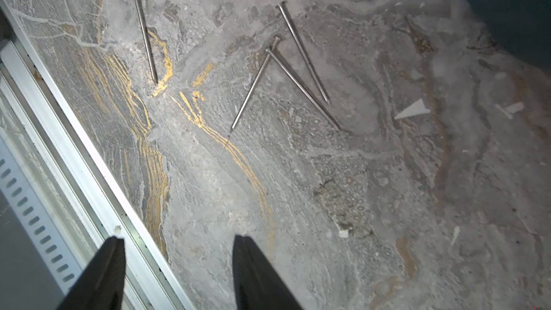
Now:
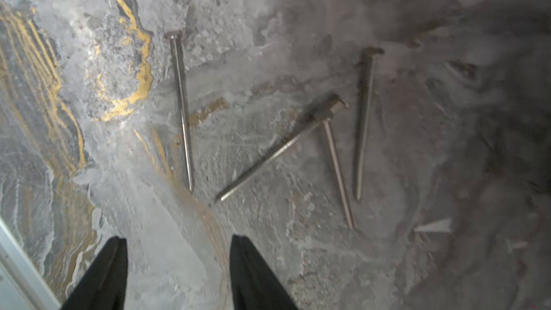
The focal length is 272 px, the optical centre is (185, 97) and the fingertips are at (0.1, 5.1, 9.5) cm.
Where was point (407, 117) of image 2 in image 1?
[330, 34]
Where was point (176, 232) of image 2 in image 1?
[215, 163]
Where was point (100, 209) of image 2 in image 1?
[165, 156]
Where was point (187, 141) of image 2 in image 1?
[201, 94]
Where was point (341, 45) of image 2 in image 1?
[263, 9]
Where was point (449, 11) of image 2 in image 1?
out of view
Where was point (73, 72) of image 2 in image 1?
[135, 73]
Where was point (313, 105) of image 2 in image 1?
[263, 48]
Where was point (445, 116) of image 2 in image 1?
[356, 24]
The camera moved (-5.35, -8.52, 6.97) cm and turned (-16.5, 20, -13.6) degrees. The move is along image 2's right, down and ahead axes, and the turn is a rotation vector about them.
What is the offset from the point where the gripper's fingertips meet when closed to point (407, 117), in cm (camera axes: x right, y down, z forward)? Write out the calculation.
Same point in image 1: (330, 34)
Lens distortion: small
Corrected for the turn = (330, 34) rotated by (16.5, -20, 13.6) degrees = (250, -17)
Parallax in x = 250 - 407 = -157 px
Pixels from centre = 250 - 185 = 65 px
Depth = (focal length * move right - pixels from centre * move ahead) / parallax = (272 * (-5.35) - 65 * 6.97) / (-157) = (-1455.2 - 453.05) / (-157) = -1908.25 / (-157) = 12.2 cm
Right of the camera = (x - centre x) * depth / focal length = (407 - 185) * 12.2 / 272 = 10.0 cm
Down from the camera = (y - centre y) * depth / focal length = (117 - 97) * 12.2 / 272 = 0.9 cm
Offset = (right, down, depth) - fingertips = (10.0, 0.9, 12.2) - (0.1, 5.1, 9.5) = (9.9, -4.2, 2.7) cm
Between the fingers? no
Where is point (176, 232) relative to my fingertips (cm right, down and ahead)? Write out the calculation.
Same point in image 1: (215, 163)
Lens distortion: small
Corrected for the turn = (215, 163) rotated by (16.5, -20, 13.6) degrees = (112, 78)
Parallax in y = 78 - 232 = -154 px
Pixels from centre = 78 - 97 = -19 px
Depth = (focal length * move down - pixels from centre * move ahead) / parallax = (272 * (-8.52) - (-19) * 6.97) / (-154) = (-2317.44 - (-132.43)) / (-154) = -2185.01 / (-154) = 14.2 cm
Right of the camera ≈ -0.4 cm
Down from the camera ≈ 6.5 cm
Offset = (right, down, depth) - fingertips = (-0.4, 6.5, 14.2) - (0.1, 5.1, 9.5) = (-0.5, 1.4, 4.7) cm
Between the fingers? no
